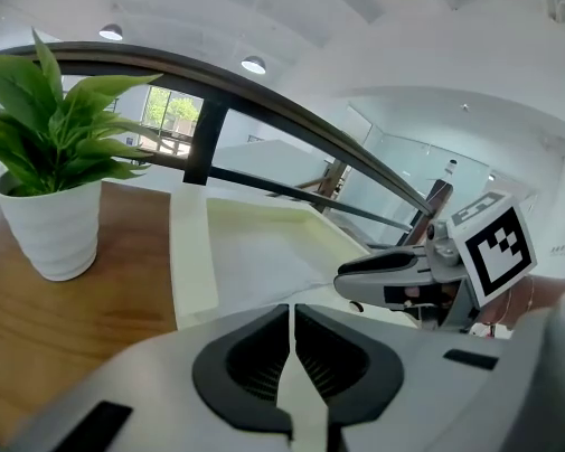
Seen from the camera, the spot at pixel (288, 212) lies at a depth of 14.1 inches.
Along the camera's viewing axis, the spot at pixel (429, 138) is 97.4 inches out.
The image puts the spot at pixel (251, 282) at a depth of 8.3 inches.
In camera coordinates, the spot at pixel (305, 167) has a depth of 84.8 inches.
